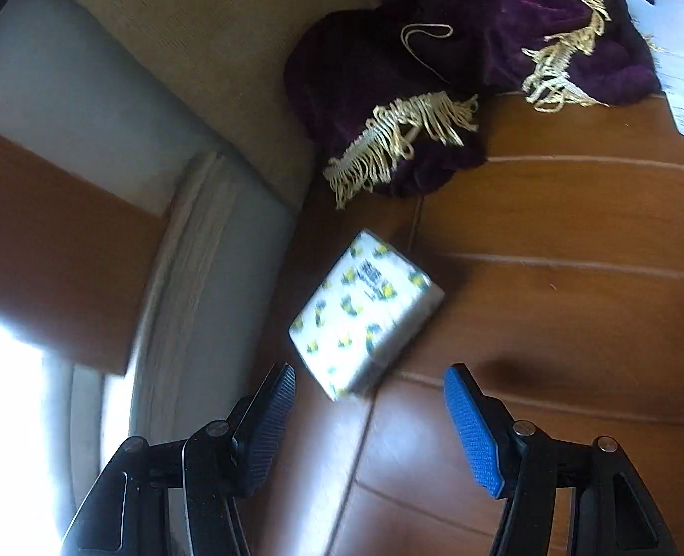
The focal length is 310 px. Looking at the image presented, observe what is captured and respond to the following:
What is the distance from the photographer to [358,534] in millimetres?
124

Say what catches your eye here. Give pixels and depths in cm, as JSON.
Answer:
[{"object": "patterned tissue pack", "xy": [366, 311], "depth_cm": 14.2}]

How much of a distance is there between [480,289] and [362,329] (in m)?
0.059

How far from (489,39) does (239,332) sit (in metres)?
0.258

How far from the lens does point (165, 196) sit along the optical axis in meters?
0.169

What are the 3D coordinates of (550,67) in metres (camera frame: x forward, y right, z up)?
(0.116, 0.116, 0.125)

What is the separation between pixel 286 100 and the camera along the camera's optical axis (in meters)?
0.178

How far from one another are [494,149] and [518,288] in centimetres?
8.7

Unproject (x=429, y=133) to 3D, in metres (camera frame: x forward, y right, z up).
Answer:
(0.143, 0.044, 0.075)

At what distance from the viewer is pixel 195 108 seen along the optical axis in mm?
151

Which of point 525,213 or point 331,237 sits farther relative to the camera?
point 331,237

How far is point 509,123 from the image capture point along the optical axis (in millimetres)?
153

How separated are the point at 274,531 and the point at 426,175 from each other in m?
0.251

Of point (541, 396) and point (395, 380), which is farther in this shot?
point (395, 380)

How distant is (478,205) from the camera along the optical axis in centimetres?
15.1

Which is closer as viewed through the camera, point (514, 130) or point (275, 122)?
point (514, 130)

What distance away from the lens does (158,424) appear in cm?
15.1

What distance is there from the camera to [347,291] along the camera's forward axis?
0.154 metres
